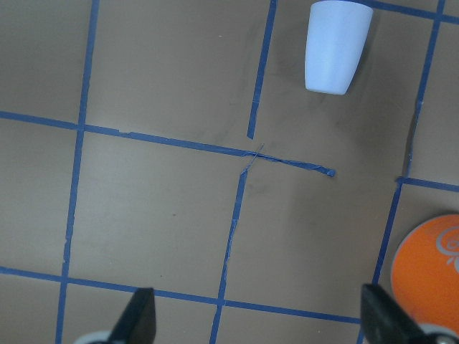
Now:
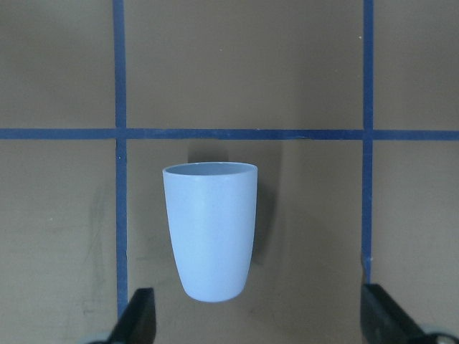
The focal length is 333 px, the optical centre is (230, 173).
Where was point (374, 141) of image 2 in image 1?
[441, 22]
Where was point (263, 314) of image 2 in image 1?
[344, 127]
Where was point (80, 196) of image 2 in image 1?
[243, 23]
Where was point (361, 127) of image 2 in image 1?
[435, 11]
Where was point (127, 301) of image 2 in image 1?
[259, 101]
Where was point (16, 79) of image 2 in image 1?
out of view
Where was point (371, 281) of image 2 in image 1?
[419, 118]
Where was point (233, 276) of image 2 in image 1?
[345, 77]
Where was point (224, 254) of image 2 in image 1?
[344, 59]
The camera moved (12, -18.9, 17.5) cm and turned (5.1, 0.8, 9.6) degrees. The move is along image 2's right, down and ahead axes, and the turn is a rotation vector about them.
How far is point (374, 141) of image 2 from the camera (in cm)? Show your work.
In image 1: (441, 22)
Lens distortion: small
With the camera's turn undone = (441, 22) rotated by (-5.1, -0.8, -9.6) degrees = (402, 27)
Disparity in y = 27 − 141 = -114 px
Pixels from centre = 27 − 173 = -146 px
Depth = (focal length × move down − pixels from centre × move ahead) / disparity = (333 × (-18.9) − (-146) × 17.5) / (-114) = (-6293.7 − (-2555)) / (-114) = -3738.7 / (-114) = 32.8 cm
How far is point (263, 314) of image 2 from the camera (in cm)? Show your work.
In image 1: (344, 127)
Lens distortion: small
With the camera's turn undone = (344, 127) rotated by (-5.1, -0.8, -9.6) degrees = (331, 139)
Disparity in y = 139 − 314 = -175 px
Pixels from centre = 139 − 173 = -34 px
Depth = (focal length × move down − pixels from centre × move ahead) / disparity = (333 × (-18.9) − (-34) × 17.5) / (-175) = (-6293.7 − (-595)) / (-175) = -5698.7 / (-175) = 32.6 cm
